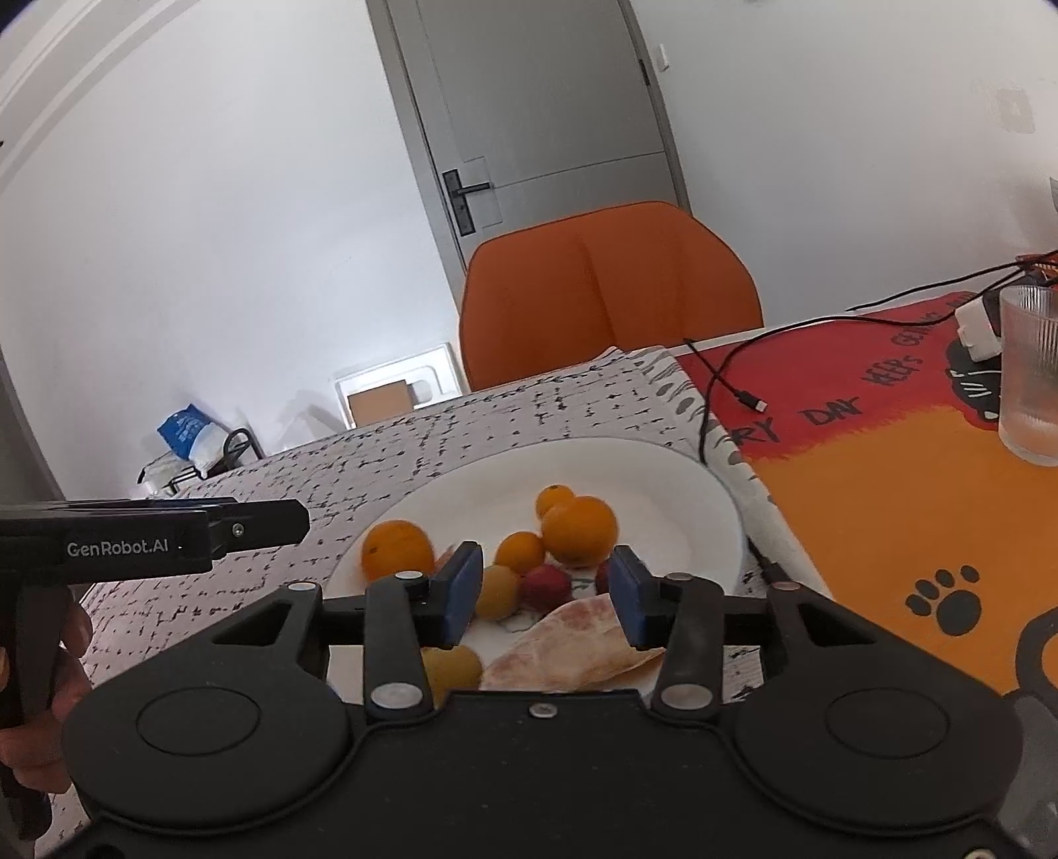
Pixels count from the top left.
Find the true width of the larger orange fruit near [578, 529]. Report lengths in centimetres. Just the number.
3.8

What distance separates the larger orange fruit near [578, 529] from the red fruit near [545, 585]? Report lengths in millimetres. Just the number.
32

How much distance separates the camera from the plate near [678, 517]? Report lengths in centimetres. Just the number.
23.6

